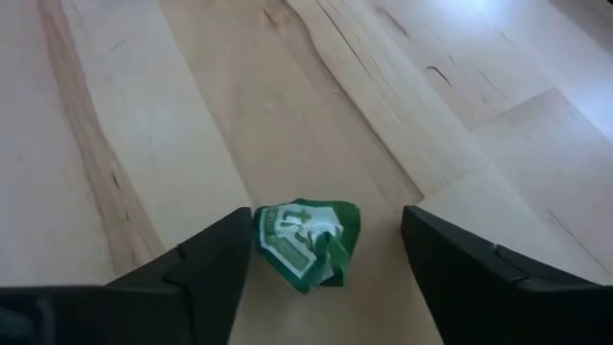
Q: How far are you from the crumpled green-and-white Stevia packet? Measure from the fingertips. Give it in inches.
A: 0.9
